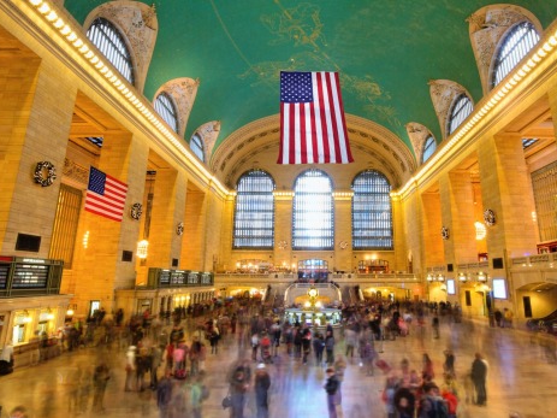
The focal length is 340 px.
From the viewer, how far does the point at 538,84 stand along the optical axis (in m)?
13.8

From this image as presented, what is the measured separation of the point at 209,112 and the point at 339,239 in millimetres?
20044

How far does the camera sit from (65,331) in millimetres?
12159

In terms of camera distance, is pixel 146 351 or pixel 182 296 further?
pixel 182 296

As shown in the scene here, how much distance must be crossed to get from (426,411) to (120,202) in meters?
15.0

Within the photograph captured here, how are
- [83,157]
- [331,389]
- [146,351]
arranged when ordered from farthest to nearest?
[83,157] > [146,351] > [331,389]

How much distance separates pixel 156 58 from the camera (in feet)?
63.2

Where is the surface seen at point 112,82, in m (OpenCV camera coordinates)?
(-7.43, -5.73, 16.57)

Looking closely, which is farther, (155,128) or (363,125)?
(363,125)

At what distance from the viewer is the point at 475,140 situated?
63.9 feet

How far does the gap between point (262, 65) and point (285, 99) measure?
38.7 ft

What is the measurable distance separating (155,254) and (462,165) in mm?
21418

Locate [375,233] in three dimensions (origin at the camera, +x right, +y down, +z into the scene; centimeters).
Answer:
(1138, 279, 3895)

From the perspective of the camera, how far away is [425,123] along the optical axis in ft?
85.1

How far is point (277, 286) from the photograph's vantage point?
30.3 m

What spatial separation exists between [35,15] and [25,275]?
27.4 ft

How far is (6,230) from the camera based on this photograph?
37.2 ft

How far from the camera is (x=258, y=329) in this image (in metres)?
12.3

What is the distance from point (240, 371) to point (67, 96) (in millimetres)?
13139

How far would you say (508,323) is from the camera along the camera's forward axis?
15.2 meters

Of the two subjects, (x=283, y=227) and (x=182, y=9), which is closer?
(x=182, y=9)

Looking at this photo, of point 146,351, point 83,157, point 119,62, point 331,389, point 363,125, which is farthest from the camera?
point 363,125

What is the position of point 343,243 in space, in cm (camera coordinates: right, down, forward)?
(745, 394, 3838)
